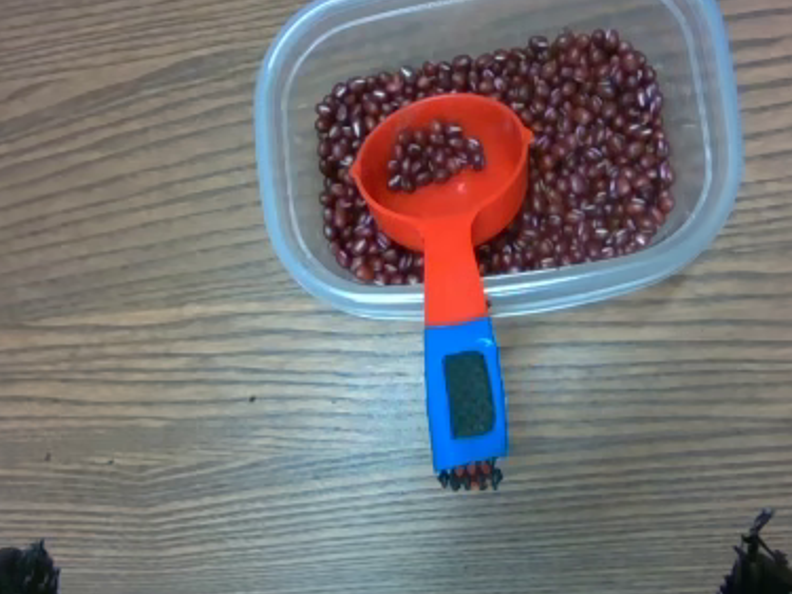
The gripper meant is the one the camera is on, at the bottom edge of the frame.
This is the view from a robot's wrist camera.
Prompt: Along the direction of approach, how far does the orange scoop lie ahead of the tips?
[A] 2.4 in
[B] 3.9 in
[C] 1.5 in
[D] 6.3 in
Response: D

Prompt: What lateral offset separates the orange scoop from the gripper's fingertips? [inches]
Response: 0.6 in to the right

Prompt: how far up or down should you move the gripper, in its own frame, to line up on the orange scoop? [inches]
Response: 0.4 in up

